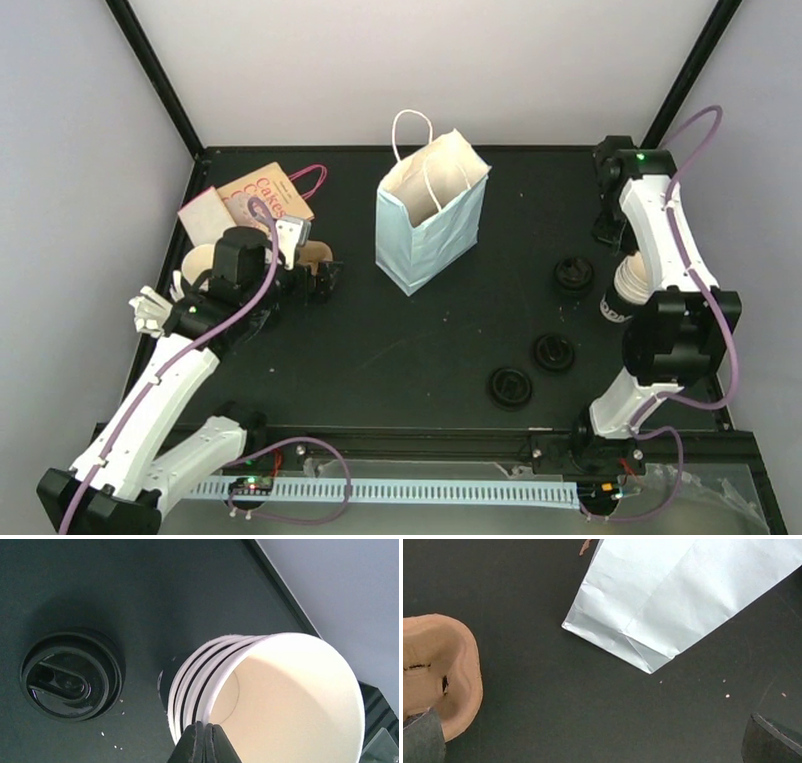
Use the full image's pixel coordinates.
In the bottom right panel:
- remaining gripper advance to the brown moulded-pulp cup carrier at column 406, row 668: 17 centimeters
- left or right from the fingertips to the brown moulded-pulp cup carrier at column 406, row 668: Left
